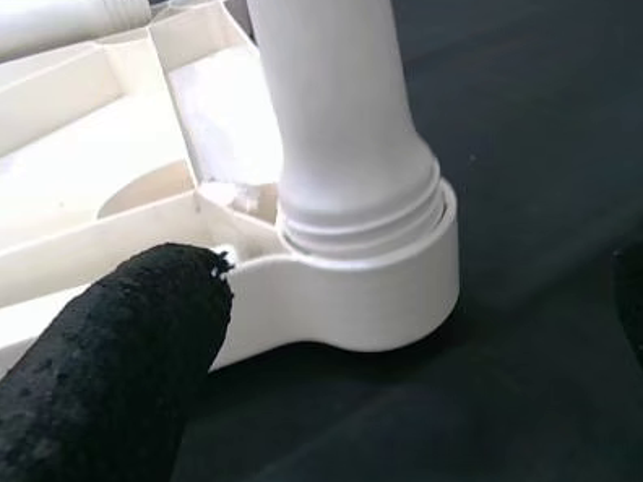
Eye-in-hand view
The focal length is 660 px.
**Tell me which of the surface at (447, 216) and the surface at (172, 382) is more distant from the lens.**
the surface at (447, 216)

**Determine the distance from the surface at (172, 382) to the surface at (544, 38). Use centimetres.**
38.2 cm

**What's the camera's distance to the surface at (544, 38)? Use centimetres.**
40.1 cm

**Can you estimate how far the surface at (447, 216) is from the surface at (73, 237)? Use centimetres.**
11.6 cm

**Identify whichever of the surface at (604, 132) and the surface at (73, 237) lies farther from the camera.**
the surface at (604, 132)

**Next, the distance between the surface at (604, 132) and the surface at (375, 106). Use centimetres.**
17.3 cm

